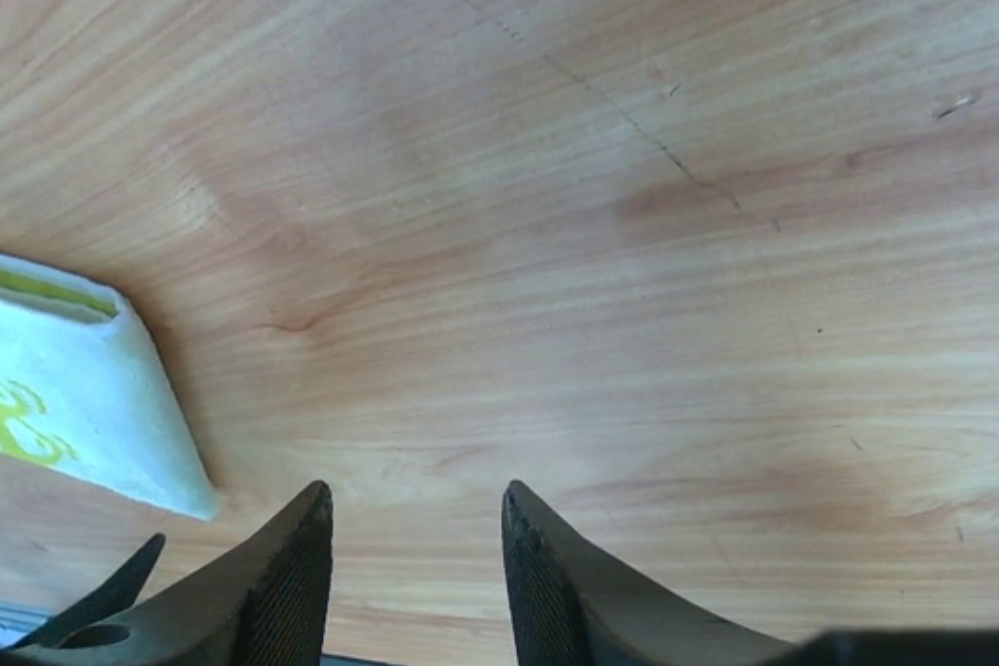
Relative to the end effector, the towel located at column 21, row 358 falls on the left.
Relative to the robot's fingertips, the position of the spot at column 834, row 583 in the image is lower.
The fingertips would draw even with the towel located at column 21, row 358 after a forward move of 0.106 m.
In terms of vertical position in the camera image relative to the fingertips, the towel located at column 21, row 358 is further up.
